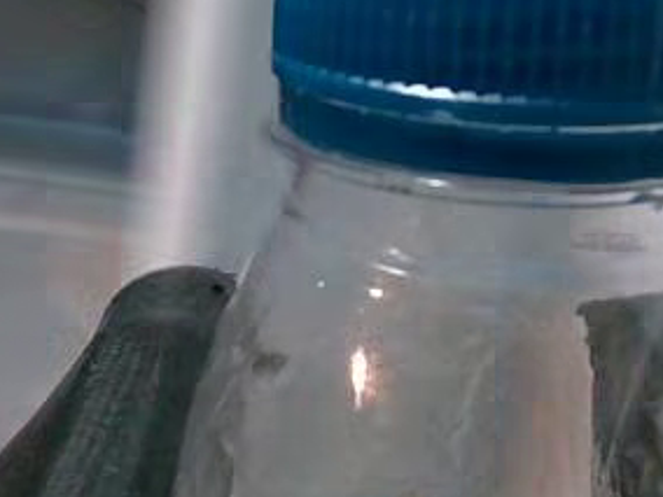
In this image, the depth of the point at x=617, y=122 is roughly 6.1 cm.
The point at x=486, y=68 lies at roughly 5.8 cm from the camera.
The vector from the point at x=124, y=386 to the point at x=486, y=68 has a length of 3.4 cm.
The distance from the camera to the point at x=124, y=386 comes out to 6.9 cm.
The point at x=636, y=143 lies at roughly 6.2 cm from the camera.
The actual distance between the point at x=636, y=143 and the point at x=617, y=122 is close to 0.2 cm.
